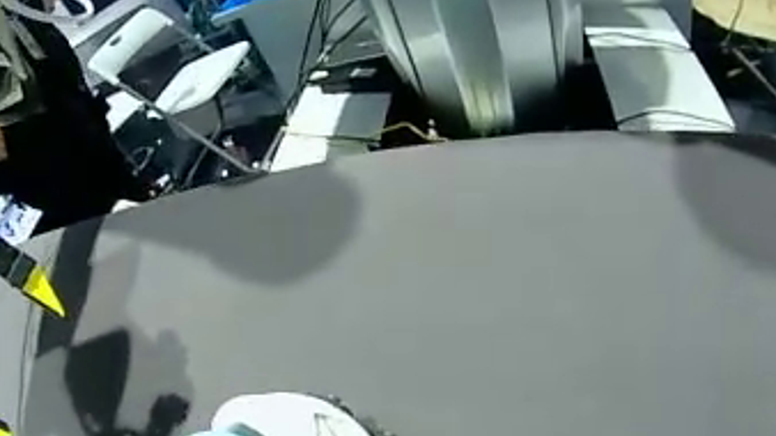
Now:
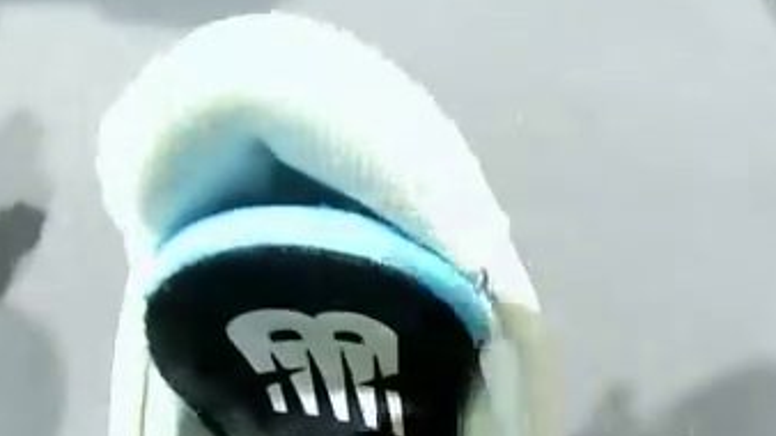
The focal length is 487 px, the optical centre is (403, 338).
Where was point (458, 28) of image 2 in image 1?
[420, 291]
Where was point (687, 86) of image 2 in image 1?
[576, 301]
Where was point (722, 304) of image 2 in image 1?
out of view
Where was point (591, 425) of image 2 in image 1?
out of view
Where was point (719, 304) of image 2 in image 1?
out of view
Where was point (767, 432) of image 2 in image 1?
out of view
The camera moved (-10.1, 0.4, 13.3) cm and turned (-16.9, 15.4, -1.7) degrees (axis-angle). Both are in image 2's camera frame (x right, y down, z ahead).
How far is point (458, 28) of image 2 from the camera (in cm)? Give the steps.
Same point in image 1: (420, 291)
Lens distortion: too large to triangulate
Depth ≈ 18.5 cm
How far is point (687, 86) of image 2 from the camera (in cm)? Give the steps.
Same point in image 1: (576, 301)
Lens distortion: too large to triangulate
Depth ≈ 17.8 cm
